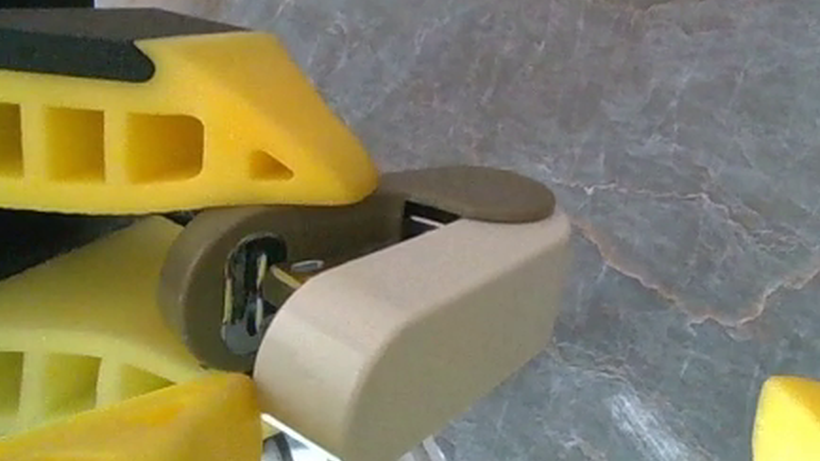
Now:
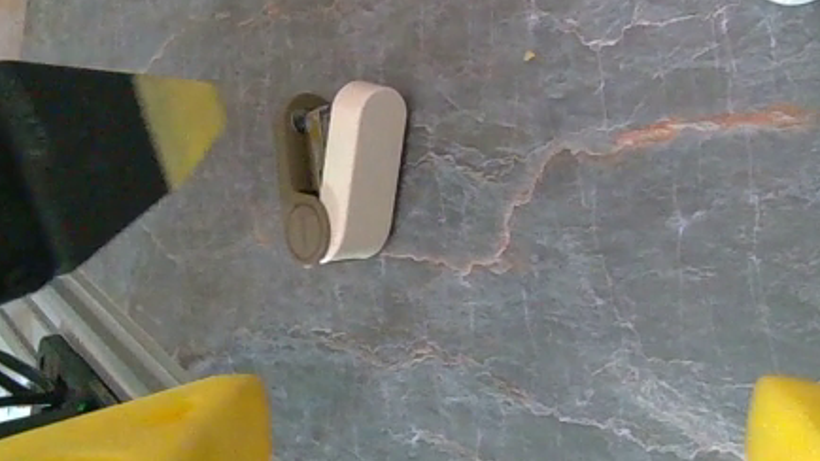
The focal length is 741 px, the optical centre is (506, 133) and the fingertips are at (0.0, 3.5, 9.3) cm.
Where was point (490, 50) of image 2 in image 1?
[815, 129]
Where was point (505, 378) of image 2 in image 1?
[699, 437]
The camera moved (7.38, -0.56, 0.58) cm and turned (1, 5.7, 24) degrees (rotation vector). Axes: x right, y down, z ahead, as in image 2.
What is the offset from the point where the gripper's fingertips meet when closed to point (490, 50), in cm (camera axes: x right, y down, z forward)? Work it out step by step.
Same point in image 1: (815, 129)
Lens distortion: small
Corrected for the turn = (815, 129) rotated by (-1, -5.7, -24) degrees = (709, 35)
Shift in x = 709 − 490 = 219 px
Pixels from centre = 709 − 506 = 203 px
Depth = (focal length × move right − pixels from centre × move ahead) / shift = (741 × 7.38 − 203 × 0.58) / 219 = (5468.58 − 117.74) / 219 = 5350.84 / 219 = 24.4 cm
Right of the camera = (x − centre x) × depth / focal length = (490 − 506) × 24.4 / 741 = -0.5 cm
Down from the camera = (y − centre y) × depth / focal length = (50 − 133) × 24.4 / 741 = -2.7 cm
From the fingertips = (right, down, depth) − fingertips = (-0.5, -2.7, 24.4) − (0.0, 3.5, 9.3) = (-0.5, -6.2, 15.1) cm
Would the fingertips close on that exact spot? no
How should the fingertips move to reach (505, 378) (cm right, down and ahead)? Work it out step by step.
Same point in image 1: (699, 437)
Lens distortion: small
Corrected for the turn = (699, 437) rotated by (-1, -5.7, -24) degrees = (731, 355)
Shift in x = 731 − 505 = 226 px
Pixels from centre = 731 − 506 = 225 px
Depth = (focal length × move right − pixels from centre × move ahead) / shift = (741 × 7.38 − 225 × 0.58) / 226 = (5468.58 − 130.5) / 226 = 5338.08 / 226 = 23.6 cm
Right of the camera = (x − centre x) × depth / focal length = (505 − 506) × 23.6 / 741 = 0.0 cm
Down from the camera = (y − centre y) × depth / focal length = (378 − 133) × 23.6 / 741 = 7.8 cm
From the fingertips = (right, down, depth) − fingertips = (0.0, 7.8, 23.6) − (0.0, 3.5, 9.3) = (0.0, 4.3, 14.3) cm
Would the fingertips close on that exact spot? no
